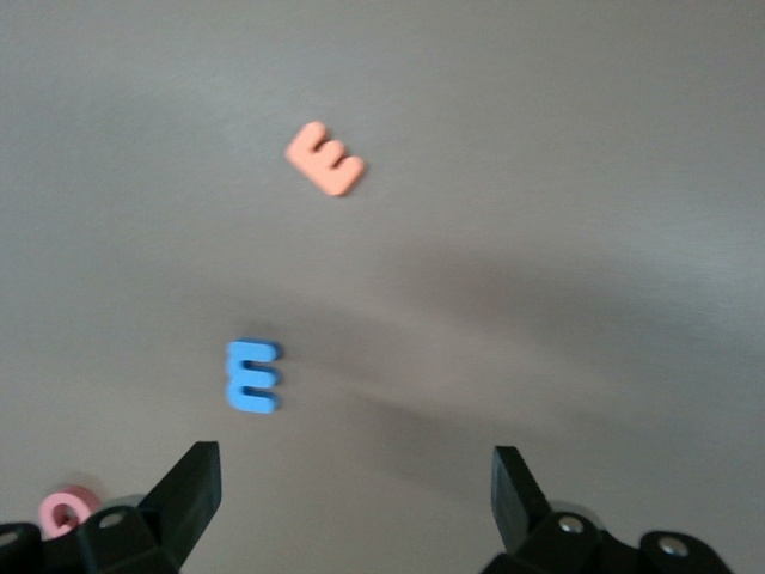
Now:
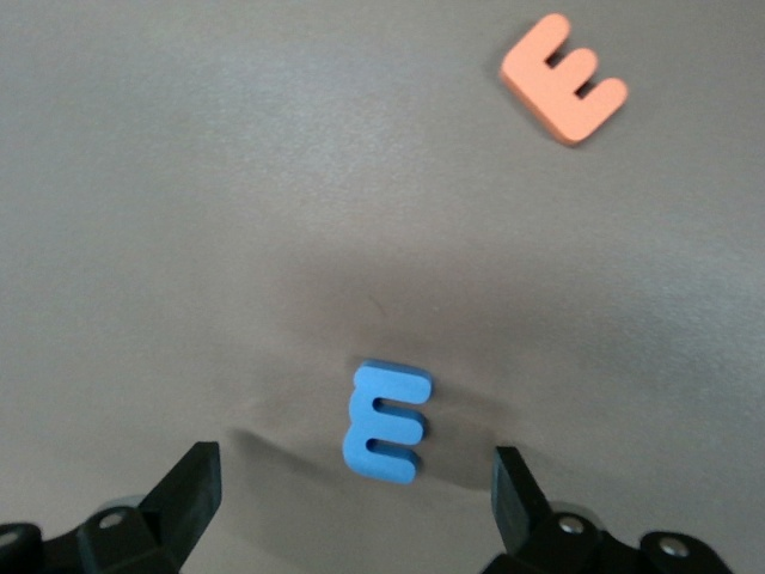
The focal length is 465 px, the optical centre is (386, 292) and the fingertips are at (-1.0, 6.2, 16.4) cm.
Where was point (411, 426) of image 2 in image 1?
[268, 376]
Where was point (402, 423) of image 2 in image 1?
[262, 375]
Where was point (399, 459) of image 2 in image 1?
[263, 398]
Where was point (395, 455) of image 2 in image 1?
[260, 395]
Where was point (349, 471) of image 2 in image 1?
[231, 408]
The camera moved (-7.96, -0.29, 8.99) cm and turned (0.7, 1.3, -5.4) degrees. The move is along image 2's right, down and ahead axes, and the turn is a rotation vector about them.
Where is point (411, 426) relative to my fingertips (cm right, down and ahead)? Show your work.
Match in image 1: (268, 376)
Lens distortion: small
With the camera's turn undone = (268, 376) rotated by (-0.7, -1.3, 5.4) degrees = (249, 370)
Shift in x = 249 - 411 = -162 px
Pixels from centre = 249 - 386 = -137 px
Depth = (focal length * move right - pixels from centre * move ahead) / shift = (465 * (-7.96) - (-137) * 8.99) / (-162) = (-3701.4 - (-1231.63)) / (-162) = -2469.77 / (-162) = 15.2 cm
Right of the camera = (x - centre x) * depth / focal length = (411 - 386) * 15.2 / 465 = 0.8 cm
Down from the camera = (y - centre y) * depth / focal length = (426 - 292) * 15.2 / 465 = 4.4 cm
Offset = (right, down, depth) - fingertips = (0.8, 4.4, 15.2) - (-1.0, 6.2, 16.4) = (1.8, -1.8, -1.2) cm
Between the fingers? no
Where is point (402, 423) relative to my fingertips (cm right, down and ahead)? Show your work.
Match in image 1: (262, 375)
Lens distortion: small
With the camera's turn undone = (262, 375) rotated by (-0.7, -1.3, 5.4) degrees = (243, 369)
Shift in x = 243 - 402 = -159 px
Pixels from centre = 243 - 386 = -143 px
Depth = (focal length * move right - pixels from centre * move ahead) / shift = (465 * (-7.96) - (-143) * 8.99) / (-159) = (-3701.4 - (-1285.57)) / (-159) = -2415.83 / (-159) = 15.2 cm
Right of the camera = (x - centre x) * depth / focal length = (402 - 386) * 15.2 / 465 = 0.5 cm
Down from the camera = (y - centre y) * depth / focal length = (423 - 292) * 15.2 / 465 = 4.3 cm
Offset = (right, down, depth) - fingertips = (0.5, 4.3, 15.2) - (-1.0, 6.2, 16.4) = (1.5, -1.9, -1.2) cm
Between the fingers? no
